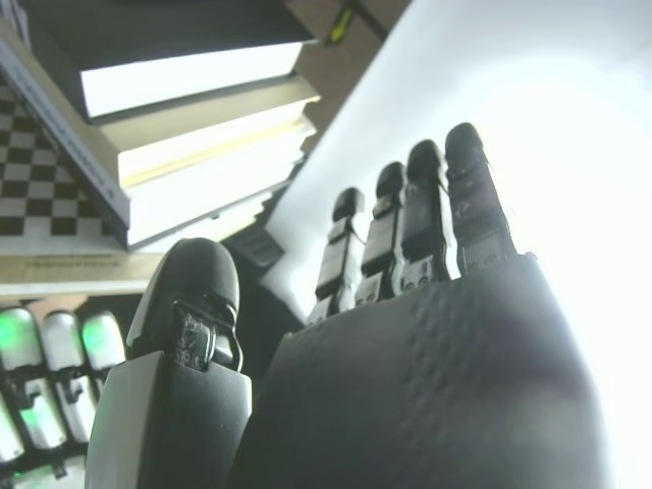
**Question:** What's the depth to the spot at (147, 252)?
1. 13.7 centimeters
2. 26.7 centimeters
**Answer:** 2

